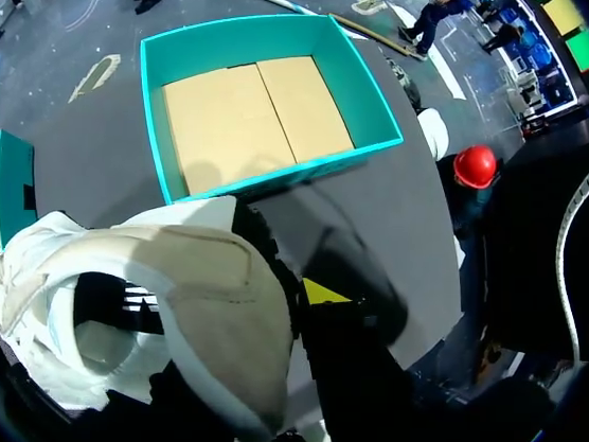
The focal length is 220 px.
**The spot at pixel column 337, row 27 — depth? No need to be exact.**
12 inches

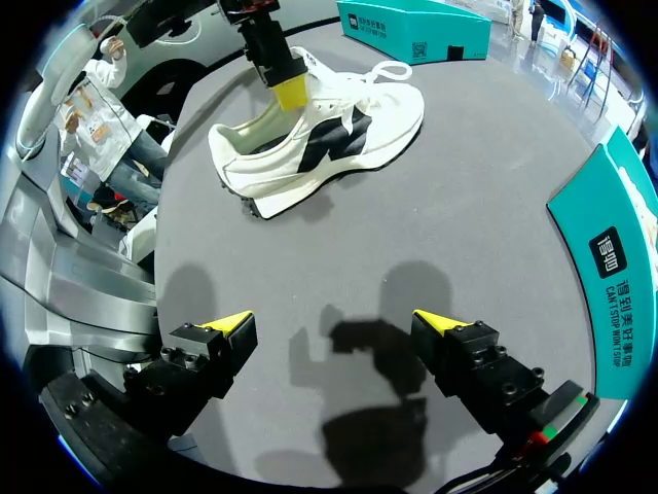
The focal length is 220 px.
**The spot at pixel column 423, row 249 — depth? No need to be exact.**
9 inches

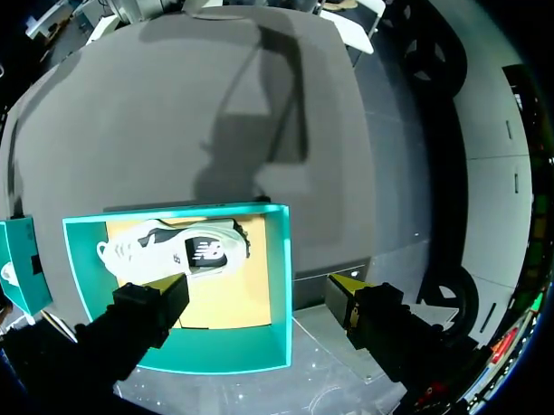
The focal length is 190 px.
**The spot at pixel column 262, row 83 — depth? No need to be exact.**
14 inches

